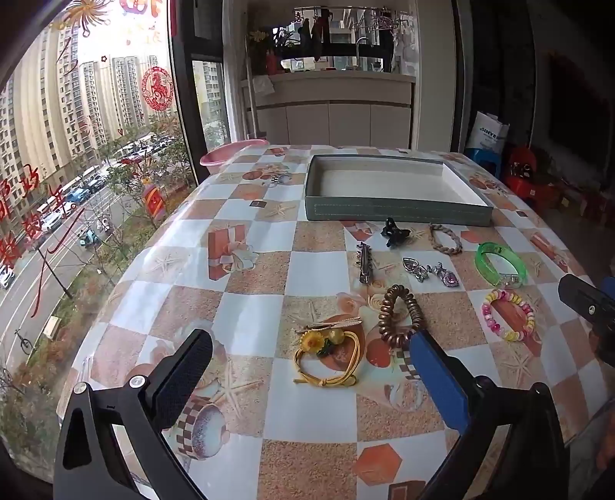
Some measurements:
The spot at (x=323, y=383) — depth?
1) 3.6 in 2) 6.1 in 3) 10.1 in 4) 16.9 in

2

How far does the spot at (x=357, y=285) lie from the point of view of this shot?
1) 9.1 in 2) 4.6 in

1

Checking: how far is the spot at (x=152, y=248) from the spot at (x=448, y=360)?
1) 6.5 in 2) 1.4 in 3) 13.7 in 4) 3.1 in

3

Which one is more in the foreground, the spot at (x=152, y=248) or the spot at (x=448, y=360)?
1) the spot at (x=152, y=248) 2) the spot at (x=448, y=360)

2

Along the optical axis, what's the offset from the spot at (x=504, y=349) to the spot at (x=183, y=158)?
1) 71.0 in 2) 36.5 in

2

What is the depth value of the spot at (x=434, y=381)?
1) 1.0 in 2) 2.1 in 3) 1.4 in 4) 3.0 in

4

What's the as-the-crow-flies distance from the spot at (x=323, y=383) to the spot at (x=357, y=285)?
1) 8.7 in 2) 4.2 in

2

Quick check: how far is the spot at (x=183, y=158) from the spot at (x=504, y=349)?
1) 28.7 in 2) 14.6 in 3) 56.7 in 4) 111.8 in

3

